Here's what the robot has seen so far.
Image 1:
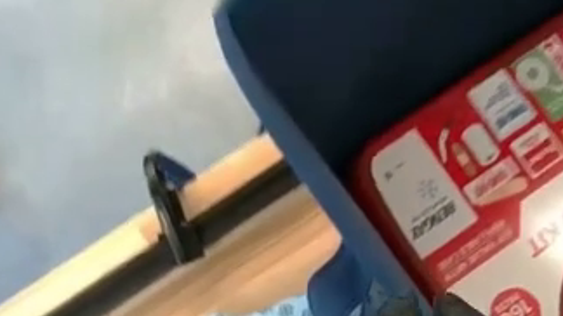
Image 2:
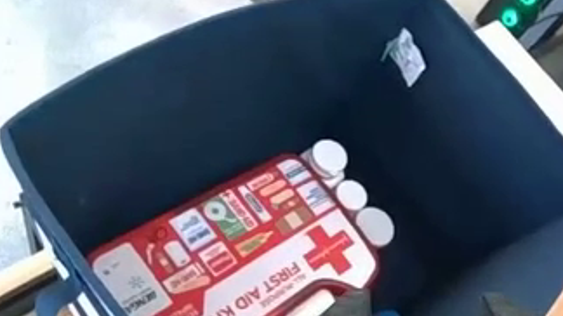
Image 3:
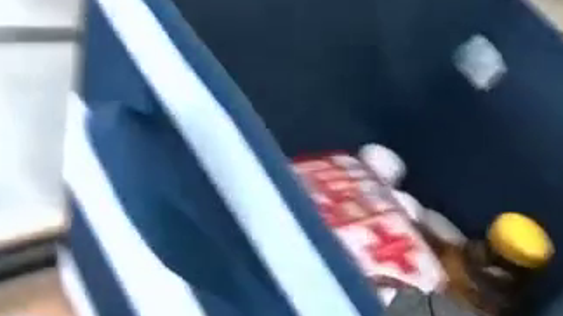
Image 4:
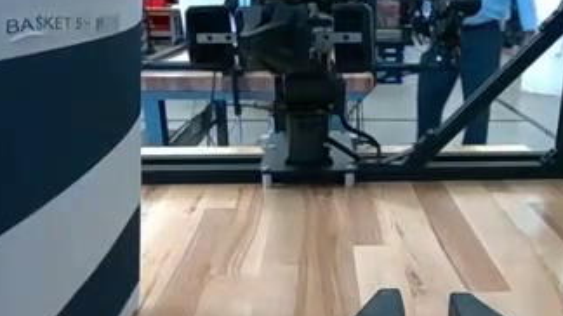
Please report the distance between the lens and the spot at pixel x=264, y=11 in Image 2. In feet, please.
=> 1.5
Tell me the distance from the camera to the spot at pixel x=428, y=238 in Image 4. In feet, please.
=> 1.9
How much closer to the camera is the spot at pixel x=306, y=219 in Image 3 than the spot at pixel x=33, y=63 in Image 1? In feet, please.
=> 3.9
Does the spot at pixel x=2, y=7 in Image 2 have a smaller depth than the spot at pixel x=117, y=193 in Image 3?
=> no
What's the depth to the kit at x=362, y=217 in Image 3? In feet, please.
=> 1.5
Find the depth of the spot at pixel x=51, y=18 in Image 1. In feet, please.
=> 4.6
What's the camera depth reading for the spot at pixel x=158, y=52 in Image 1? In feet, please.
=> 4.4
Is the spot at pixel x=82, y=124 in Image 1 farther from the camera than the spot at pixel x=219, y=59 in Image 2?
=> yes
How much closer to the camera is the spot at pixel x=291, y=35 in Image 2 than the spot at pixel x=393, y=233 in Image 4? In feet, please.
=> 0.3
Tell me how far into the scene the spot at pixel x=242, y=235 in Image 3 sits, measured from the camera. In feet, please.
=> 0.7
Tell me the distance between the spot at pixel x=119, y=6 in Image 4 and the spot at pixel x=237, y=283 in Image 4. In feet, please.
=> 0.8
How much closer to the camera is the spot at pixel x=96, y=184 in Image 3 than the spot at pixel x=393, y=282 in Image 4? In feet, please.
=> 0.5
